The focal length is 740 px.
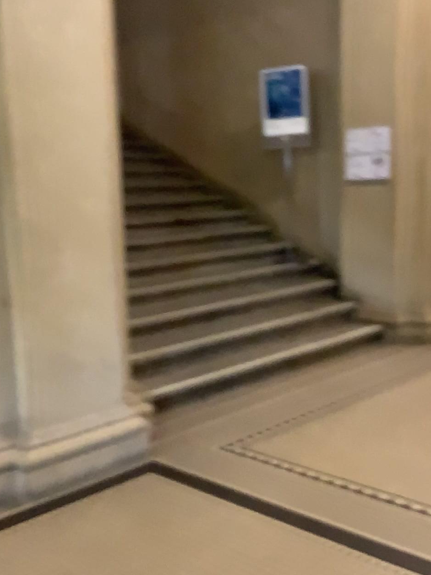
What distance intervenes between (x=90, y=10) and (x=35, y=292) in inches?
54.1

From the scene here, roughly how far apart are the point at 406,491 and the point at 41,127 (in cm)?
233

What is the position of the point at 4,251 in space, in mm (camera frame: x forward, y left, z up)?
(3386, 962, 164)

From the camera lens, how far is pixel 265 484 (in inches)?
137

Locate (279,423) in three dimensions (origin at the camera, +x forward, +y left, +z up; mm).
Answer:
(4354, -374, -799)

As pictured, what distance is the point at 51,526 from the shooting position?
313cm

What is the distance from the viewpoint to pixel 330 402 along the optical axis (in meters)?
4.69

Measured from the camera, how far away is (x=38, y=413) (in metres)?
3.50

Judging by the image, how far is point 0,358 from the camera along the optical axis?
344 cm

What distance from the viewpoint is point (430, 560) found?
108 inches

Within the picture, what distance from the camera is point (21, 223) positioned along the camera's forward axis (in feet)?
11.0

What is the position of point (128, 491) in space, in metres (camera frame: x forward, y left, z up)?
(3.45, 0.41, -0.95)

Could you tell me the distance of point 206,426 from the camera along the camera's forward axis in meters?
4.36

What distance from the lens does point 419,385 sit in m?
4.98
